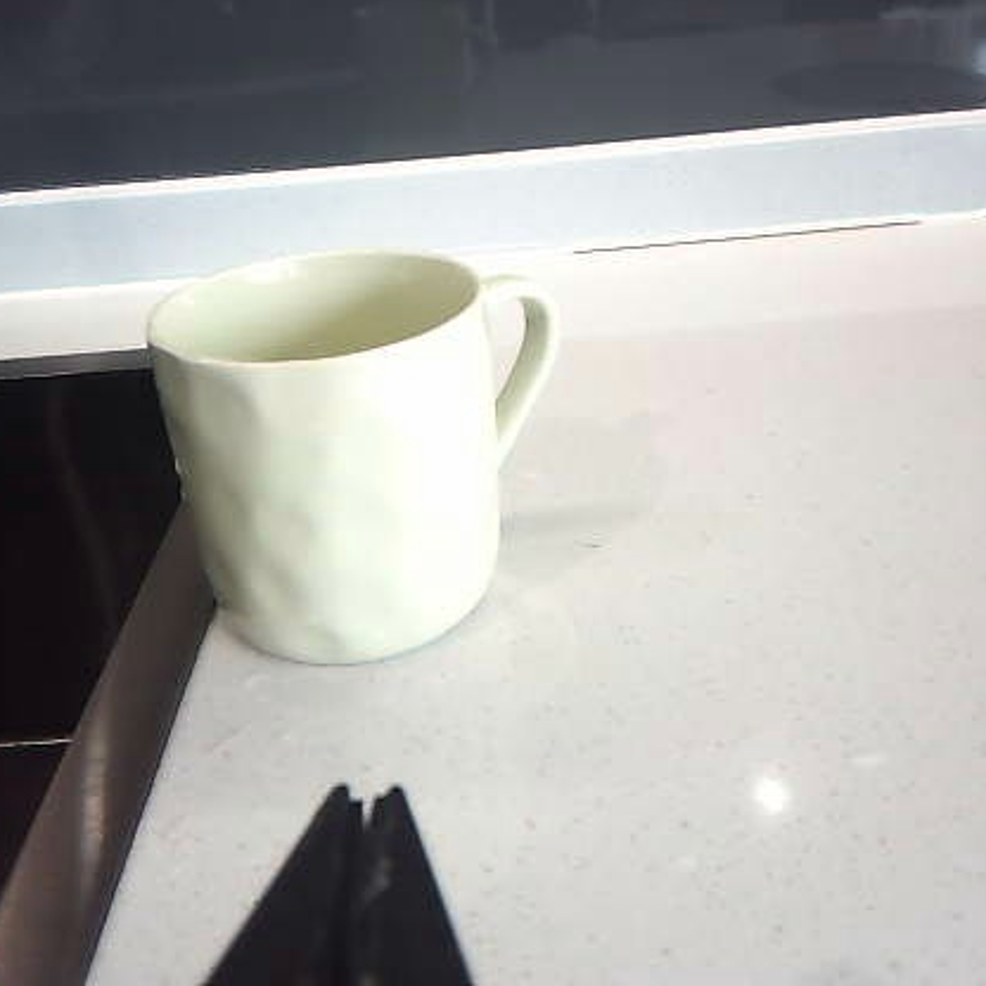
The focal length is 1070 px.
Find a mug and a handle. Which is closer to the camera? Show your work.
Mug: pixel (335, 418), depth ~ 25.2 cm
Handle: pixel (536, 335), depth ~ 33.9 cm
Compare the depths: 25.2 < 33.9
Answer: mug
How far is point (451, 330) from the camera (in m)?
0.263
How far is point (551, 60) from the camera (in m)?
0.581
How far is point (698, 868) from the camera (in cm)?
22.4
